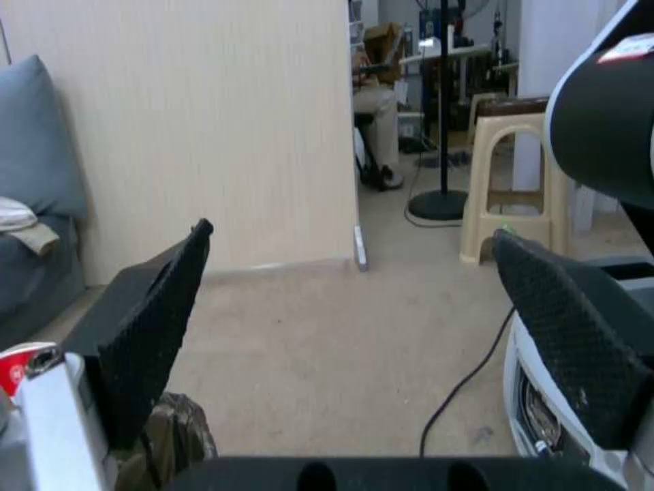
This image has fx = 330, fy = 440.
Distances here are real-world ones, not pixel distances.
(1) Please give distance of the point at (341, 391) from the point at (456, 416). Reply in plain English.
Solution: As the crow flies, the point at (341, 391) to the point at (456, 416) is 9.8 inches.
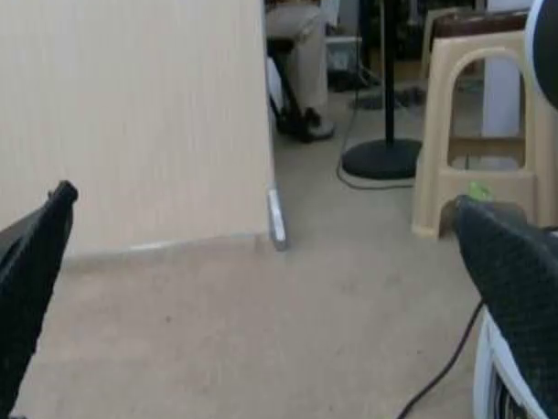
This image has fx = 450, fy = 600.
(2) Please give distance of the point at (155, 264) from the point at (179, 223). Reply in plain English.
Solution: As the crow flies, the point at (155, 264) to the point at (179, 223) is 5.5 inches.
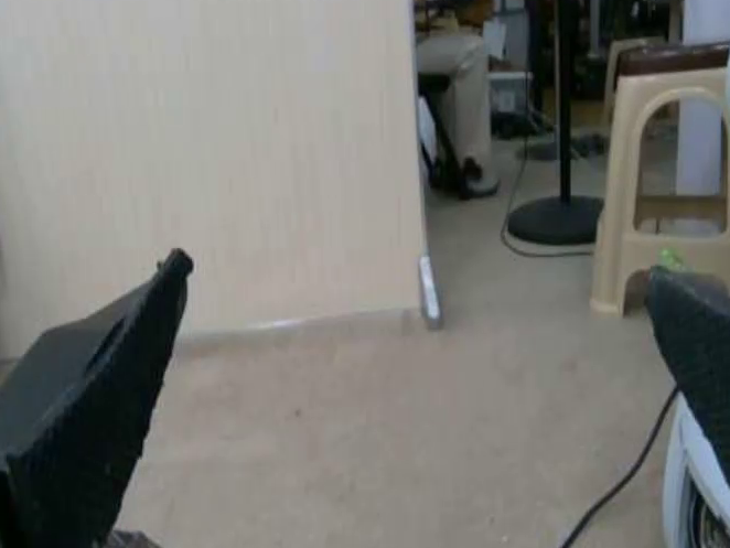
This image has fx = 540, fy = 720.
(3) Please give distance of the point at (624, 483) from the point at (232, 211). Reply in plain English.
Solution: As the crow flies, the point at (624, 483) to the point at (232, 211) is 38.2 inches.
